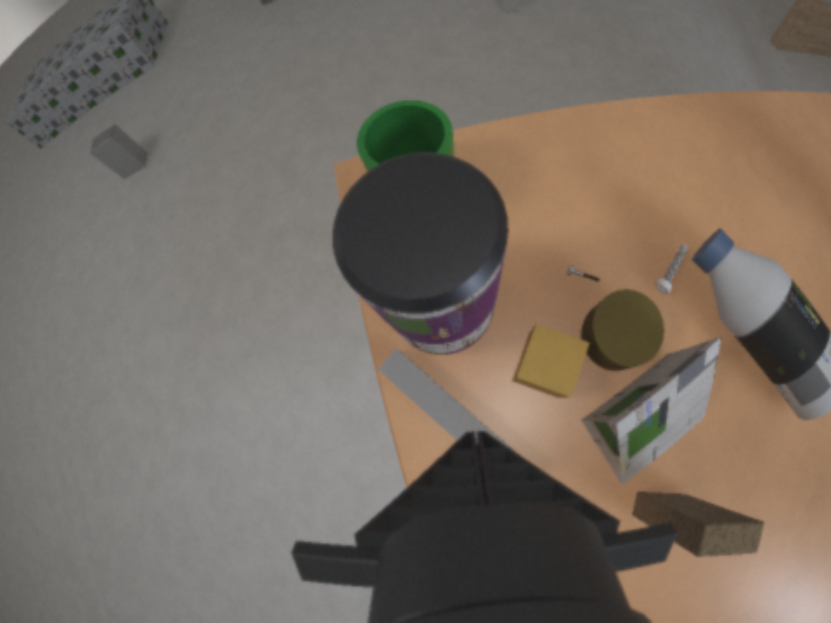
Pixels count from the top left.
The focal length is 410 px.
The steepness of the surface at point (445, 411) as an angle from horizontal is 1°.
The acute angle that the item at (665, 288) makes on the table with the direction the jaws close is 51°.
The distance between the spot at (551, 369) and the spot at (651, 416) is 60 millimetres.
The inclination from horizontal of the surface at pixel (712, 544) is 1°.
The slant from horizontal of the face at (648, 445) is 52°.
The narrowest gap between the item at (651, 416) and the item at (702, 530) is 10 millimetres.
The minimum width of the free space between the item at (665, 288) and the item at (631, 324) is 23 millimetres.
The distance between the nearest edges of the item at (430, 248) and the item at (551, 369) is 25 millimetres.
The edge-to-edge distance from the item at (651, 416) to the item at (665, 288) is 40 millimetres.
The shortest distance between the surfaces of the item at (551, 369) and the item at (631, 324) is 6 millimetres.
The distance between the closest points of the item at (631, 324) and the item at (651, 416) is 8 millimetres.
